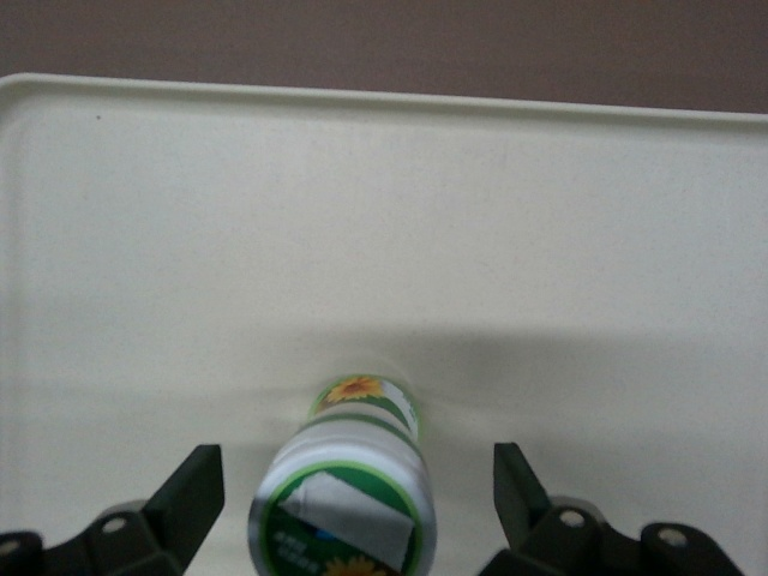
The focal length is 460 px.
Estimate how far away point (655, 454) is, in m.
0.212
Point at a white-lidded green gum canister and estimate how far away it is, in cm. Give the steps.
Position in the image: (342, 507)
Edge pixels: (265, 475), (426, 475)
Apparent span = 426 - 265 = 161 px
Physical span ≈ 4.6 cm
Distance = focal length · physical span / apparent span = 460 · 4.6 / 161 = 13.1 cm
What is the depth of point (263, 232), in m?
0.207
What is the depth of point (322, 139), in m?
0.204
